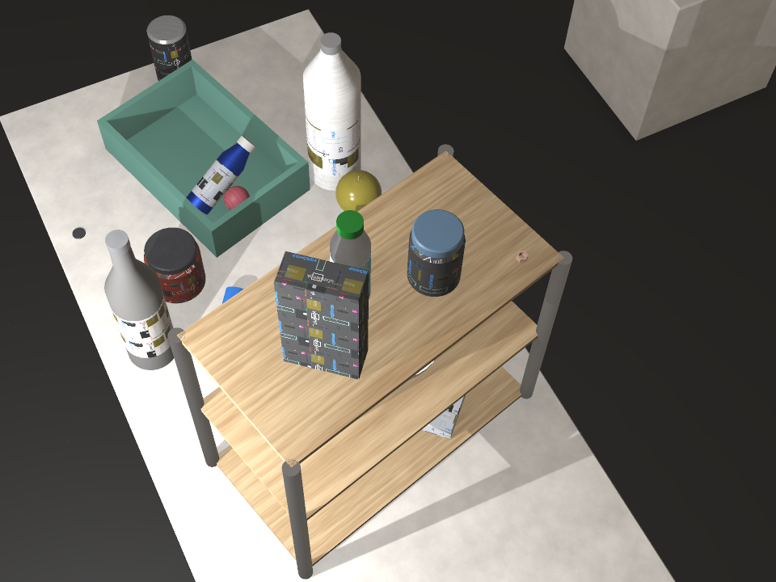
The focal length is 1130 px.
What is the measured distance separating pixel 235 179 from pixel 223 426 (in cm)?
51.5

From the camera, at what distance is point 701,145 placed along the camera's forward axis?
2739 mm

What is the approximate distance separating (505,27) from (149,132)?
1279 millimetres

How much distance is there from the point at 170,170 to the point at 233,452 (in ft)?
1.742

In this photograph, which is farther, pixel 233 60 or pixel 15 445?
pixel 15 445

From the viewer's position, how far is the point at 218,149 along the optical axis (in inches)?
76.09

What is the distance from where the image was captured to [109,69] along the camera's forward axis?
282.5cm

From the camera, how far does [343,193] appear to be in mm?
1824

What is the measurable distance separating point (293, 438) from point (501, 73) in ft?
5.854

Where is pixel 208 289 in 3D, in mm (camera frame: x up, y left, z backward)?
(2, 285, -1792)

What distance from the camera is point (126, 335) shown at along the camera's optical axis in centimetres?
163.5

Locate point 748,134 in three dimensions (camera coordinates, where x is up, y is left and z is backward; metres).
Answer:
(0.381, -0.880, -2.760)

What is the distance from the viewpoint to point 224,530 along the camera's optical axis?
159.0 centimetres

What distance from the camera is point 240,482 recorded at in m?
1.619

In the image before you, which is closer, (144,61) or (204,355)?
(204,355)

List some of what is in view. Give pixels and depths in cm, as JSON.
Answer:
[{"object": "box", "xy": [322, 314], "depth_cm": 118.6}, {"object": "jar", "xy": [436, 253], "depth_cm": 127.2}]

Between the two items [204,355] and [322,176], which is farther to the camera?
[322,176]

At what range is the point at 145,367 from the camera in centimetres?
171.0
